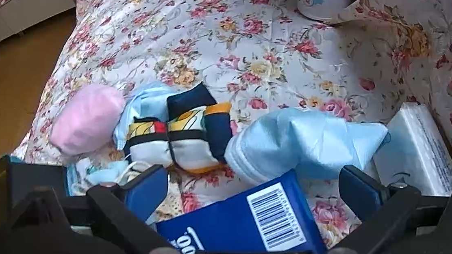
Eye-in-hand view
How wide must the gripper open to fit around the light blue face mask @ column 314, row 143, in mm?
39 mm

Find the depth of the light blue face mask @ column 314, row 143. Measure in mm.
151 mm

